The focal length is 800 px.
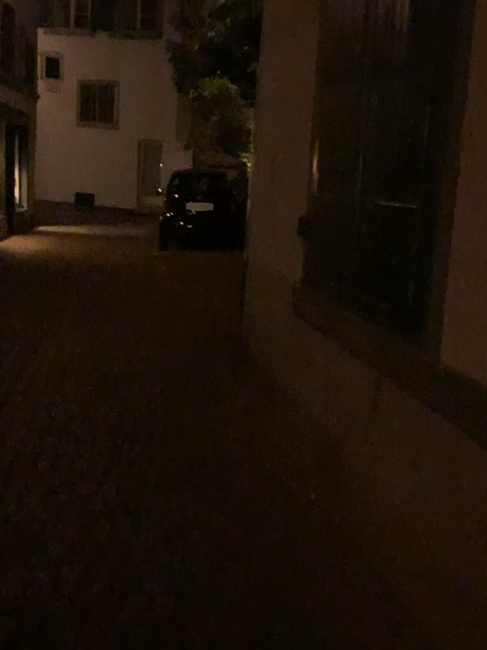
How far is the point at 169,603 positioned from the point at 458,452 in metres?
1.12

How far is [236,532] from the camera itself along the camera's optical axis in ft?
10.9

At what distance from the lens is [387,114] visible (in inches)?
114

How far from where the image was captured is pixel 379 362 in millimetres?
2990

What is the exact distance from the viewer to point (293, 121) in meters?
4.16

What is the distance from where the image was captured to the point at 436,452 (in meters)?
2.54

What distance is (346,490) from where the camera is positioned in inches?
137

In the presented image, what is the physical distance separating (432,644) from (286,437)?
1.99 metres

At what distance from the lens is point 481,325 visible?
2.33 m

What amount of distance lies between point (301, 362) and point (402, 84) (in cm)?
169

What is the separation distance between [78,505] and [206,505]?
1.84 ft

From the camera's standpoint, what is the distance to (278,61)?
165 inches

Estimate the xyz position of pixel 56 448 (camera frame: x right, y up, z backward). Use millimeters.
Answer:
(-985, -654, -4208)

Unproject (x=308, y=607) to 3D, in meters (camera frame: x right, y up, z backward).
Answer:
(0.22, -0.97, -2.75)

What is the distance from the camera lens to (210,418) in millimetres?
4871

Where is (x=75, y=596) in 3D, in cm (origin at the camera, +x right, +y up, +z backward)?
(-58, -93, -276)
